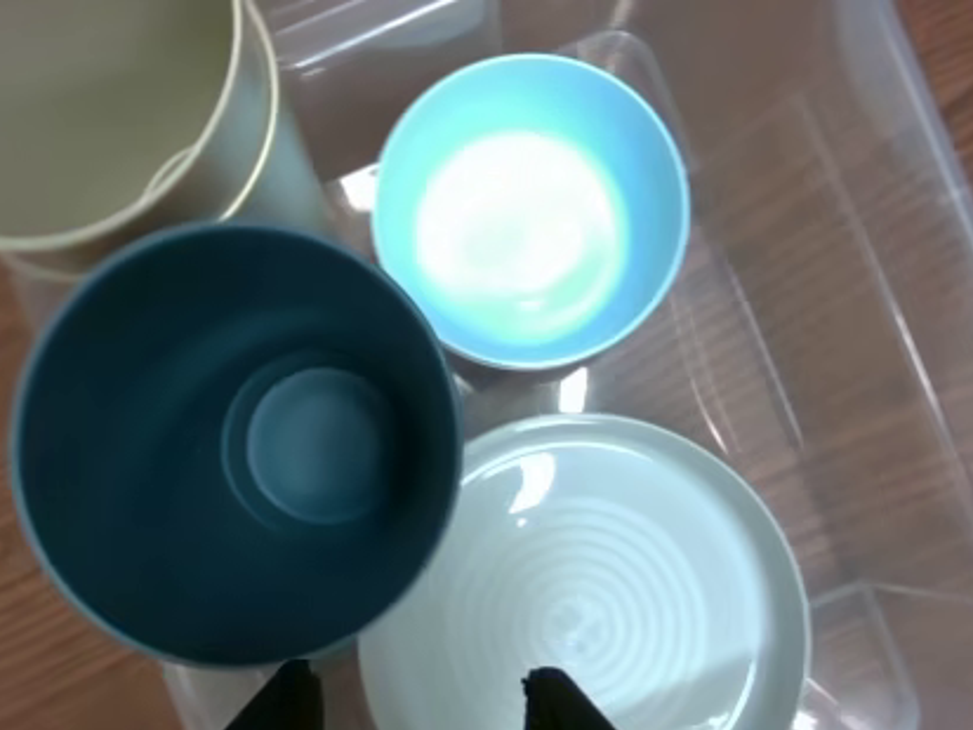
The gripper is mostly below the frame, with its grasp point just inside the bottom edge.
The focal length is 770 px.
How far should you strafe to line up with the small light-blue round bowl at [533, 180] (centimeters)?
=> right 4
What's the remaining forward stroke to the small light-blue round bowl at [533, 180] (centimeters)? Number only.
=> 27
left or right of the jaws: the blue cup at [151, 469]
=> left
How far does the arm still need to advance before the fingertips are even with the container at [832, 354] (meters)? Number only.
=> 0.23
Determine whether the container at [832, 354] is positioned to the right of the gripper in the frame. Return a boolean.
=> True
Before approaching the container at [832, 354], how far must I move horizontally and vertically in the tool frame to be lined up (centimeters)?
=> right 17, down 4
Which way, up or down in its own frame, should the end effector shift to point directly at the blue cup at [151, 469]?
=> down
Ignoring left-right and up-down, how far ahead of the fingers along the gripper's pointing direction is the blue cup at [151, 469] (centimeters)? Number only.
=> 11
